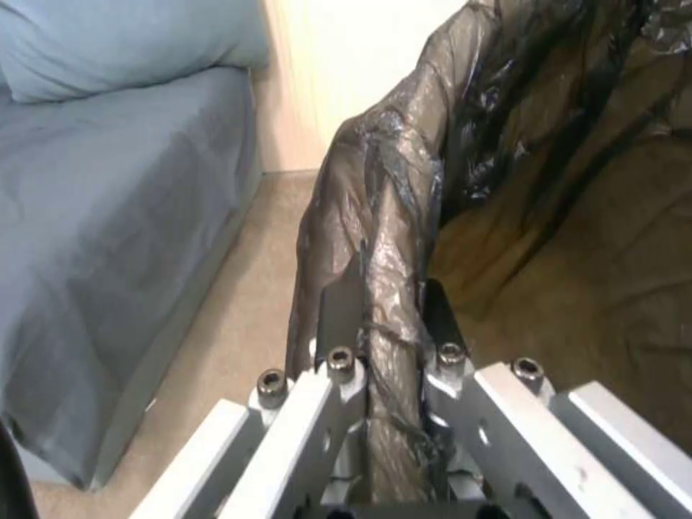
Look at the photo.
**Please report the distance between the lens and the spot at (x=29, y=36).**
about 79.1 cm

**The spot at (x=205, y=319) nearer to the lens than the spot at (x=490, y=179)? (yes/no)**
no

**the depth at the spot at (x=202, y=108)?**
about 76.3 cm

**Between the spot at (x=508, y=47) and the spot at (x=202, y=108), how far is it?**
about 74.5 cm

**What is the direct line distance between the spot at (x=205, y=319) and the spot at (x=455, y=86)?**
about 75.9 cm

**Could you estimate how far the spot at (x=455, y=86) is from the camera?**
about 13.3 cm

**How far back from the lens is the spot at (x=508, y=47)?**
about 14.4 cm

